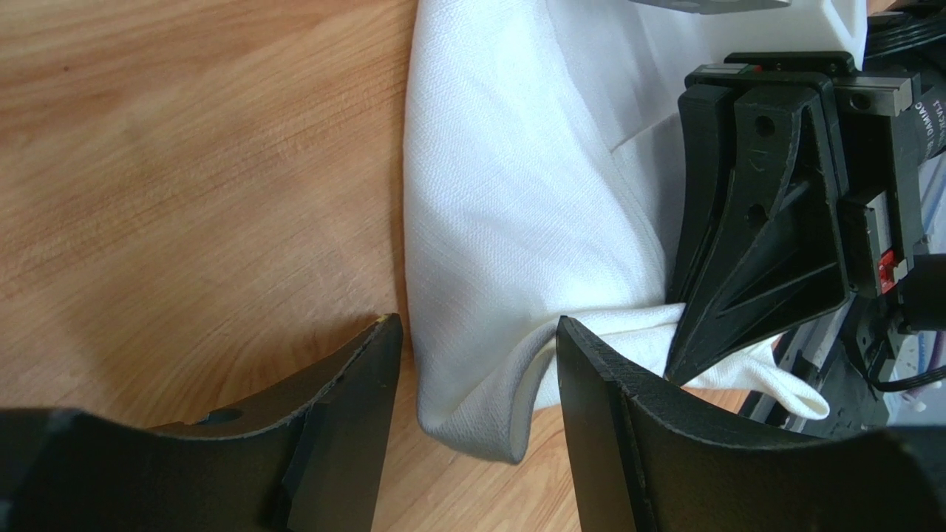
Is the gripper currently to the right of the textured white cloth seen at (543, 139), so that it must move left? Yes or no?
no
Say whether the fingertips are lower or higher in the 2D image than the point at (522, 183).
lower
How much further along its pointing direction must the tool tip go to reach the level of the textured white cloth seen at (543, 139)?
8 centimeters
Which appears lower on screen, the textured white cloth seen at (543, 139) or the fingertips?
the fingertips
